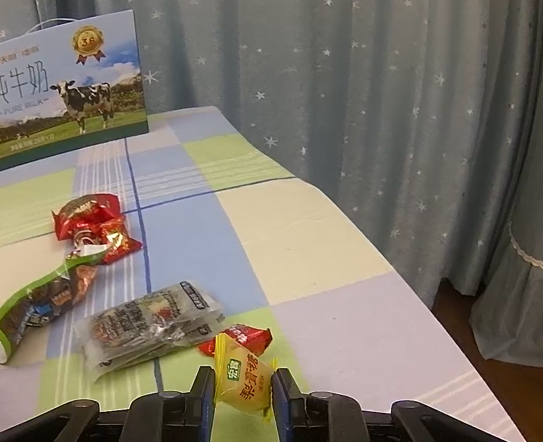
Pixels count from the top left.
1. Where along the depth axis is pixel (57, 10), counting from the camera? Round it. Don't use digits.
Sixty-one centimetres.
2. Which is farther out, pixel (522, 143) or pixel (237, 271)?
Pixel (522, 143).
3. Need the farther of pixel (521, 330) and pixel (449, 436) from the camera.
Pixel (521, 330).
